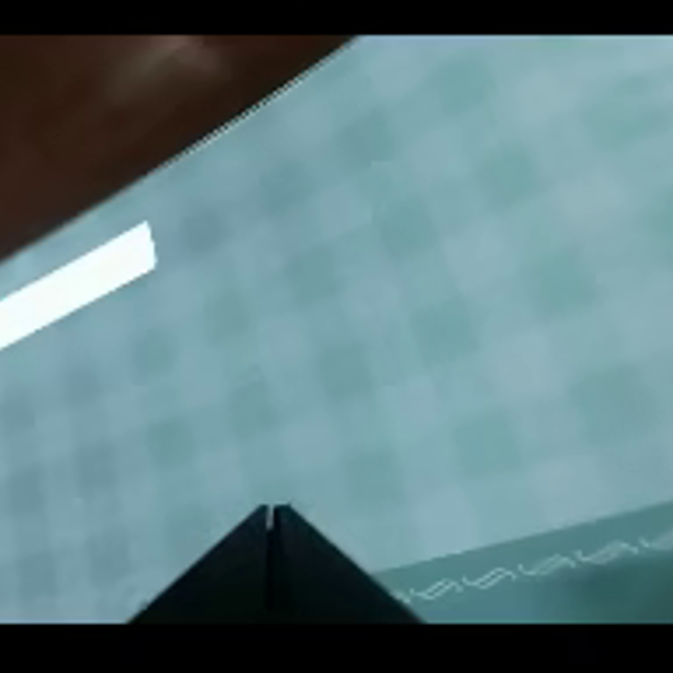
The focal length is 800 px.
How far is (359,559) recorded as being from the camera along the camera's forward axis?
540 mm

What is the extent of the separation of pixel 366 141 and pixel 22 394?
37.5 centimetres

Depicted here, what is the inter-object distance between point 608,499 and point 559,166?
0.703ft

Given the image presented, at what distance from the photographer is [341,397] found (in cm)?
57.2

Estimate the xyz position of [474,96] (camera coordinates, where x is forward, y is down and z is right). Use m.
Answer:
(0.578, -0.167, 0.095)

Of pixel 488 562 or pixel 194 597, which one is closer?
pixel 194 597

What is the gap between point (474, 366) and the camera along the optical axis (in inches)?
21.15

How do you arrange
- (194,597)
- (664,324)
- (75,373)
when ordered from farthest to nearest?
(75,373) → (664,324) → (194,597)

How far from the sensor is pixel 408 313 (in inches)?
22.25

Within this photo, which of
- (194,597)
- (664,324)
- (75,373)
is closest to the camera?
(194,597)

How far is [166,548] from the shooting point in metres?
0.60

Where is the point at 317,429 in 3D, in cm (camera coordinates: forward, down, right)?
(57.5, 6.7, -1.4)

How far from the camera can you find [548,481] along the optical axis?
0.50 m

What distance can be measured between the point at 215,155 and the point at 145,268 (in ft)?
0.36

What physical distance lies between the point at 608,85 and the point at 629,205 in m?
0.08

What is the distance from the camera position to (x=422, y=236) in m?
0.57

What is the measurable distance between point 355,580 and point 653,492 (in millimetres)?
376

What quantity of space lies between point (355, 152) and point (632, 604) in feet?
1.17

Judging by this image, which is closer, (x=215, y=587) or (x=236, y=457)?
(x=215, y=587)

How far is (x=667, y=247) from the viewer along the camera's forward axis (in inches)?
19.83

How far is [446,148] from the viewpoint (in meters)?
0.58

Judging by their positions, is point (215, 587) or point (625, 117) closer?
point (215, 587)

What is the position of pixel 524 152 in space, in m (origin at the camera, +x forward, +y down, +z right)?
(0.554, -0.122, 0.124)
